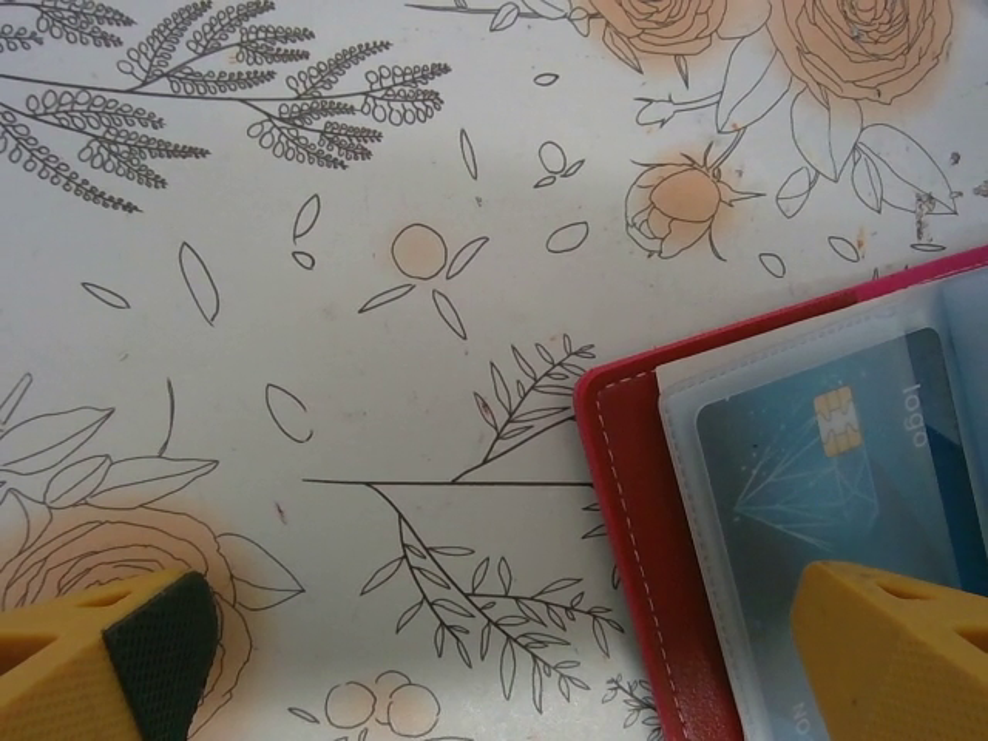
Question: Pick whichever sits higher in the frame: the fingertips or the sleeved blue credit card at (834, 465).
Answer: the sleeved blue credit card at (834, 465)

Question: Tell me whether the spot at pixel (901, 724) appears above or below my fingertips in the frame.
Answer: below

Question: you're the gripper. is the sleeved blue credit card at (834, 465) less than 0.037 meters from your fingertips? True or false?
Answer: false

